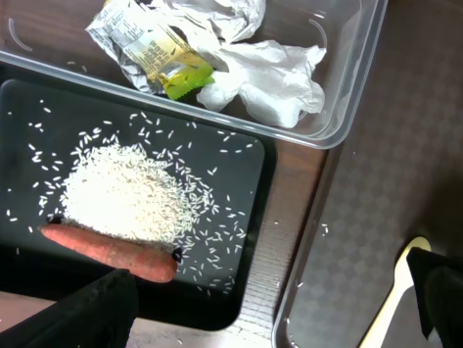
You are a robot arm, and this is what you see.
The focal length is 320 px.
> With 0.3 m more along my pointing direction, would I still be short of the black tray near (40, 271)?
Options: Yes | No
No
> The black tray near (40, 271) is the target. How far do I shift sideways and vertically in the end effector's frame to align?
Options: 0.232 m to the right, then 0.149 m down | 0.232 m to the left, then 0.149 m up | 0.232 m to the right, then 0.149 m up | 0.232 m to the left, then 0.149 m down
0.232 m to the left, then 0.149 m down
